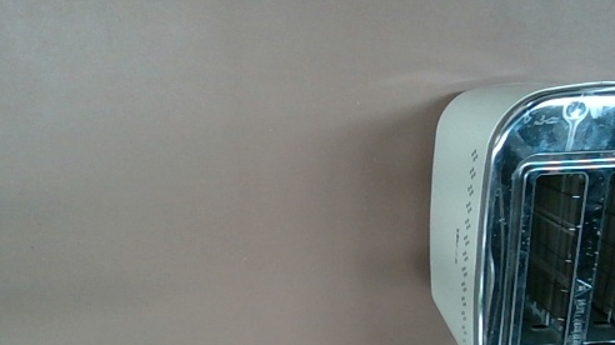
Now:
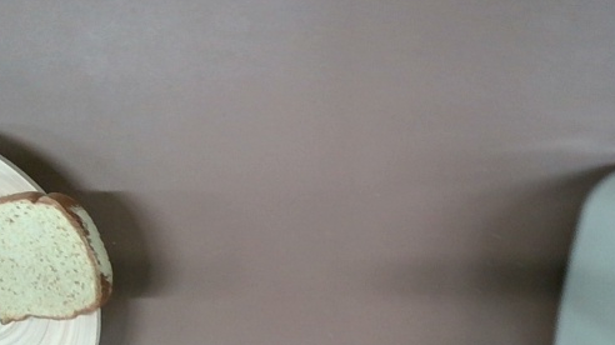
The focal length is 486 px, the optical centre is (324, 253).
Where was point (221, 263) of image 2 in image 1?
[145, 200]
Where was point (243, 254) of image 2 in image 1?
[162, 190]
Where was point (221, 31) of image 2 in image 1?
out of view
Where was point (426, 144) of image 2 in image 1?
[307, 83]
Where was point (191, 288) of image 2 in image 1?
[121, 225]
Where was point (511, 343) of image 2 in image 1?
[398, 252]
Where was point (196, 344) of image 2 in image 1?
[130, 276]
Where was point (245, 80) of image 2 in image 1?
[149, 37]
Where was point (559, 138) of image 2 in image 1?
[414, 72]
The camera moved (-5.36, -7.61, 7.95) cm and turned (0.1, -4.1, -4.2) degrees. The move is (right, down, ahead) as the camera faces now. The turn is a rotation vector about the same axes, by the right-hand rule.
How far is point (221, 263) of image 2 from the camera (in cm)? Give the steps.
In image 1: (145, 200)
Lens distortion: small
With the camera's turn undone = (145, 200) rotated by (-0.1, 4.1, 4.2) degrees = (188, 191)
Shift in y = 191 - 263 = -72 px
Pixels from centre = 191 - 253 = -62 px
Depth = (focal length * move down - pixels from centre * move ahead) / shift = (486 * (-7.61) - (-62) * 7.95) / (-72) = (-3698.46 - (-492.9)) / (-72) = -3205.56 / (-72) = 44.5 cm
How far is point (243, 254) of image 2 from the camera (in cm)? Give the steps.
In image 1: (162, 190)
Lens distortion: small
With the camera's turn undone = (162, 190) rotated by (-0.1, 4.1, 4.2) degrees = (205, 182)
Shift in y = 182 - 254 = -72 px
Pixels from centre = 182 - 253 = -71 px
Depth = (focal length * move down - pixels from centre * move ahead) / shift = (486 * (-7.61) - (-71) * 7.95) / (-72) = (-3698.46 - (-564.45)) / (-72) = -3134.01 / (-72) = 43.5 cm
